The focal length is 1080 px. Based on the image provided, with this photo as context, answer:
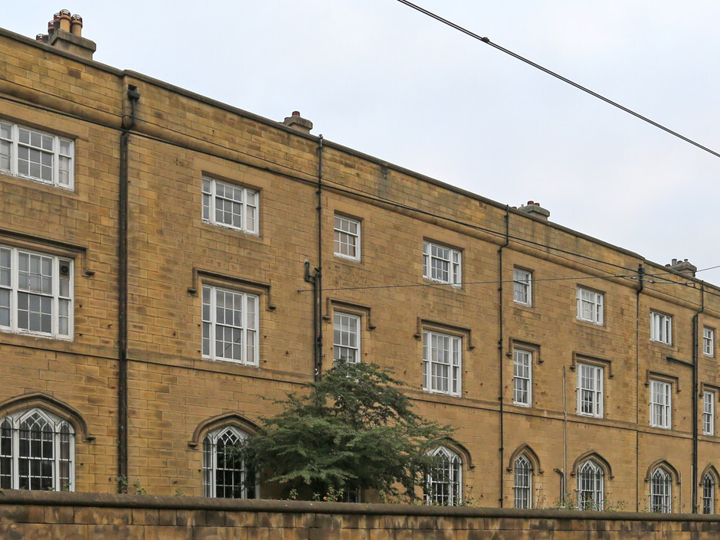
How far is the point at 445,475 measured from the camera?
32.5m

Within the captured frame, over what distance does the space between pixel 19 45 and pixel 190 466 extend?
10206mm

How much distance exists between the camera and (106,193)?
24.8 m

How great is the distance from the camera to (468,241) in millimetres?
34589

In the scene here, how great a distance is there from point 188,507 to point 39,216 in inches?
337

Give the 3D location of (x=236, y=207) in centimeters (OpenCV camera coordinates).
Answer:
(-315, -157, 2760)

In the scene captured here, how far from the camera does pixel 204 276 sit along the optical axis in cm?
2649

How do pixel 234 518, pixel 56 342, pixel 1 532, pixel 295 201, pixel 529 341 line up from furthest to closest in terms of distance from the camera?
pixel 529 341 → pixel 295 201 → pixel 56 342 → pixel 234 518 → pixel 1 532

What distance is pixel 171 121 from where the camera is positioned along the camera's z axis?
86.1ft

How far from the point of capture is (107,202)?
2475 cm

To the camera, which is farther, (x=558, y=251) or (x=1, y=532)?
(x=558, y=251)

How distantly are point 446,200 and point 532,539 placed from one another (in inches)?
492

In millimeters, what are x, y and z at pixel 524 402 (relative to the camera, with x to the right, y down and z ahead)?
(5504, 4447, 36025)

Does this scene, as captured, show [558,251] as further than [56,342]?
Yes

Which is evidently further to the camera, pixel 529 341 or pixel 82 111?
pixel 529 341

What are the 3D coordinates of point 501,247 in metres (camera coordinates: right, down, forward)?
(4.68, -0.75, 35.74)

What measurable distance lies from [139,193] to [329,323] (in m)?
6.89

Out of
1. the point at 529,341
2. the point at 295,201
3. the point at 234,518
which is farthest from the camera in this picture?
the point at 529,341

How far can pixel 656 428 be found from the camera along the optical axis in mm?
42422

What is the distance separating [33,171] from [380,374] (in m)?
9.60

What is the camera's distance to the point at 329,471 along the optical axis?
24.4m

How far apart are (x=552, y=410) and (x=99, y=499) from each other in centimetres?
2280

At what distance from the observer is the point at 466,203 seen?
34.7m
